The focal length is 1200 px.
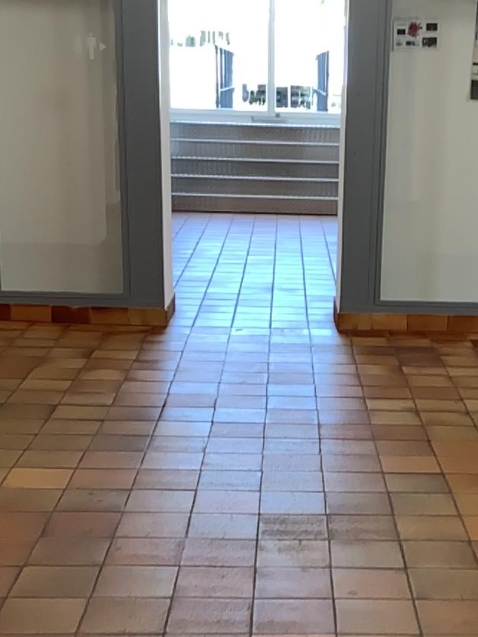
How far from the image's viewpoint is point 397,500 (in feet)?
15.0

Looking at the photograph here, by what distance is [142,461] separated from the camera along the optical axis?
497cm

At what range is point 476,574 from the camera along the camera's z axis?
390 centimetres

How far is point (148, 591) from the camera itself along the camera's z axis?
376 cm
